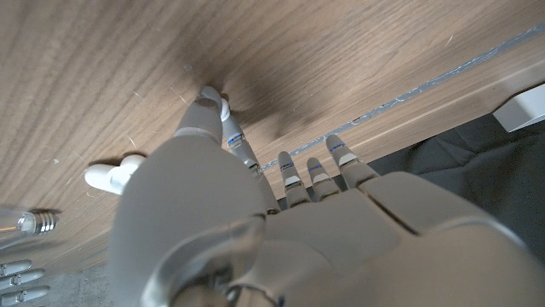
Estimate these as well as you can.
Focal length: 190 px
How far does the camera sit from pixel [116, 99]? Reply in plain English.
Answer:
About 122 mm.
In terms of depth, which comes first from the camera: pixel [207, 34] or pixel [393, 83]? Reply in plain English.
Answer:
That's pixel [207, 34].
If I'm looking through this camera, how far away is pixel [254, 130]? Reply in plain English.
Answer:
Around 199 mm.
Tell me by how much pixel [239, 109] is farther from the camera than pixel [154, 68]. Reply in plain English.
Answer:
The gap is 53 mm.
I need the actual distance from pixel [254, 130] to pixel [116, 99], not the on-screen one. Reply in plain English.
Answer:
They're about 113 mm apart.
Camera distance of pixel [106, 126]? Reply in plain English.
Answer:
Somewhere near 140 mm.
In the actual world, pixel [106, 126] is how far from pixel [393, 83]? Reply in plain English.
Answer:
Close to 260 mm.
